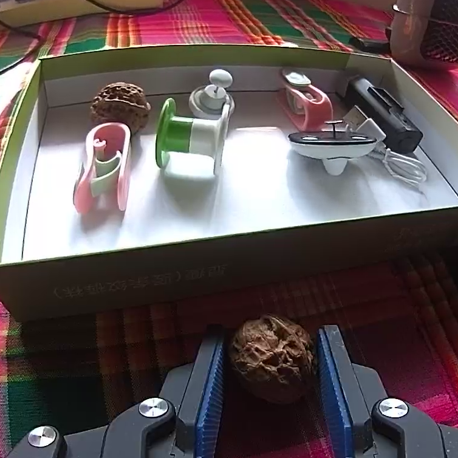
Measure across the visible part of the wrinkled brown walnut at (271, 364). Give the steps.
Real size ≈ 2.8 cm
Edge pixels: (271, 314), (271, 404)
Size in the image = 404 − 314 = 90 px
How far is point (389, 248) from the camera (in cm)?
15.5
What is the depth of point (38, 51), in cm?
24.3
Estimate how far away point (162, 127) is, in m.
0.15
